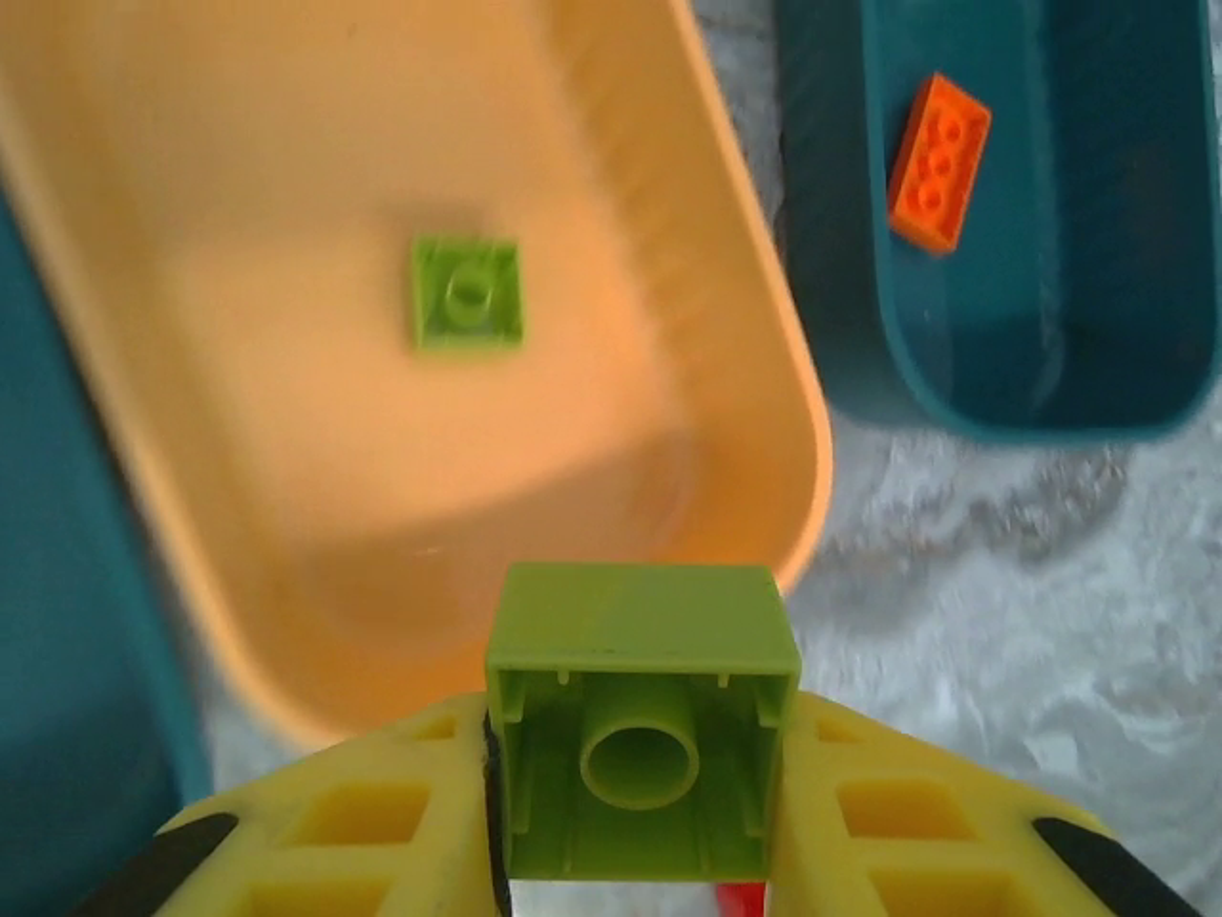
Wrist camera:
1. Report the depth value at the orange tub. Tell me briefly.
22.8 cm.
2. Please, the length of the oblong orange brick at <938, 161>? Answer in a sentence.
It's about 7.0 cm long.
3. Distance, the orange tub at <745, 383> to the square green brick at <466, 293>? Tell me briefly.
8.9 cm or so.
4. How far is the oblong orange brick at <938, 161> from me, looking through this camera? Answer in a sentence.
It's 30.0 cm away.
